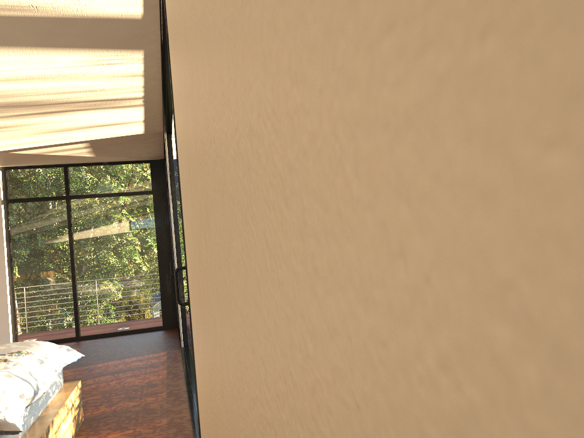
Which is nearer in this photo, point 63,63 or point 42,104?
point 63,63

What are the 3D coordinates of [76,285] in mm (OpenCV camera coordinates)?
(-3002, 925, 7965)

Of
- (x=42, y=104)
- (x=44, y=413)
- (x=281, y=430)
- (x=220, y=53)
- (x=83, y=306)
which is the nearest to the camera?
(x=281, y=430)

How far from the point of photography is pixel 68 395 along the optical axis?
11.4 ft

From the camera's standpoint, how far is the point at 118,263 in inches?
319

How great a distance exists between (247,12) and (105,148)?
681cm

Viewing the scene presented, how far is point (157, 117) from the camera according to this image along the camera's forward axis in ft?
18.9

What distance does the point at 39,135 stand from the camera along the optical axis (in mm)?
5423

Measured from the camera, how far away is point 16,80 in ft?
12.7

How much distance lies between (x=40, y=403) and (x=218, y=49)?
3.17 metres

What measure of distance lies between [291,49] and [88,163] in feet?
27.7

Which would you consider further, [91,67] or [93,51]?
[91,67]

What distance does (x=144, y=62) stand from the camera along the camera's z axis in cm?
409

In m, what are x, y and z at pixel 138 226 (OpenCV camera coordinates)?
(-2.22, 0.10, 8.19)

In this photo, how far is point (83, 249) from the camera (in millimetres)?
8011

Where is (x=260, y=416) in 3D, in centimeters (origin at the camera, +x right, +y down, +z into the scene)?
(-2, 12, 34)

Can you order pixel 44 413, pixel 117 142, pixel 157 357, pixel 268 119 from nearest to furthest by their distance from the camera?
pixel 268 119, pixel 44 413, pixel 157 357, pixel 117 142

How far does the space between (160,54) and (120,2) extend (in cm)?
93

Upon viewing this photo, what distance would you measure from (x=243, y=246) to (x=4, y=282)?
8293 millimetres

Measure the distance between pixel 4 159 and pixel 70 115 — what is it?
206cm

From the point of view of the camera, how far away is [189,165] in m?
0.94

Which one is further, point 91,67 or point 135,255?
point 135,255

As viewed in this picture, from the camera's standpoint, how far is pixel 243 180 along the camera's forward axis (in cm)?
33
